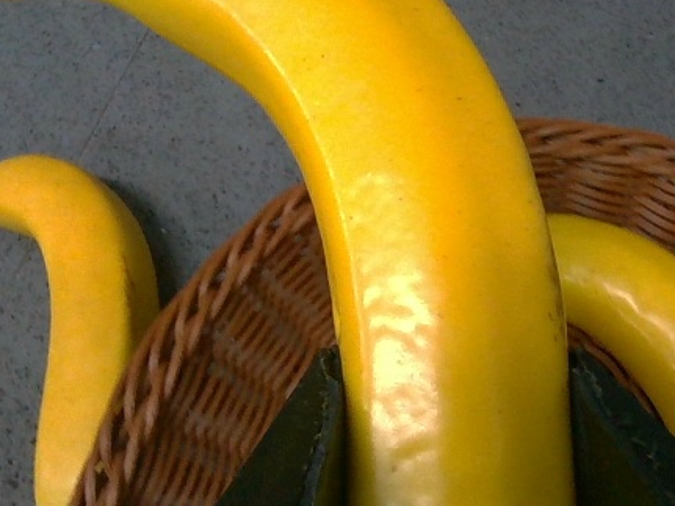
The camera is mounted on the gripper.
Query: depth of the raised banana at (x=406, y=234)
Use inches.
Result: Approximately 3.3 inches.
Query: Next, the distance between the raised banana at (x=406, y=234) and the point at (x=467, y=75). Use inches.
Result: Approximately 1.0 inches.
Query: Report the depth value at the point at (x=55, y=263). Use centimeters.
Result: Approximately 25.6 centimeters.
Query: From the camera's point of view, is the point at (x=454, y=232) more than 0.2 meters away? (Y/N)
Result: N.
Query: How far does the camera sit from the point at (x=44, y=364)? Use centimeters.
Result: Approximately 27.3 centimeters.
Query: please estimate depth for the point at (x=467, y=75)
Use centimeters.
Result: Approximately 9.0 centimeters.
